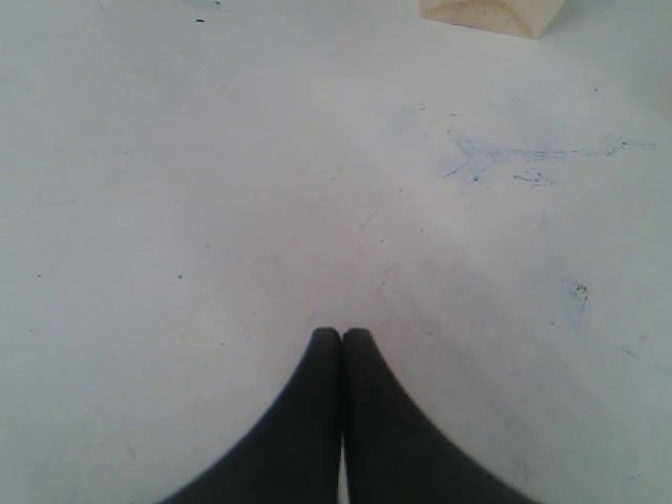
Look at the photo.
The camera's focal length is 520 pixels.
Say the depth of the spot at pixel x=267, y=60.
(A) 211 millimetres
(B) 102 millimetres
A
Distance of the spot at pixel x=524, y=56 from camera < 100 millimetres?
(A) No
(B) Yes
A
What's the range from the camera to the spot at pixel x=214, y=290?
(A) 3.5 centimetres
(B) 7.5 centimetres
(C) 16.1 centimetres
C
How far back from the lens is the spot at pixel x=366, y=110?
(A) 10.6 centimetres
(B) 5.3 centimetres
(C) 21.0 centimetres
C
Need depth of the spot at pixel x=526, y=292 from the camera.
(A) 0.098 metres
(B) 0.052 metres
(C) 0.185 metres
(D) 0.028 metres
C
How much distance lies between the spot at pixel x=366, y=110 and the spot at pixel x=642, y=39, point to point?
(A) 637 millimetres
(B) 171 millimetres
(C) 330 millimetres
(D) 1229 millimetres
B
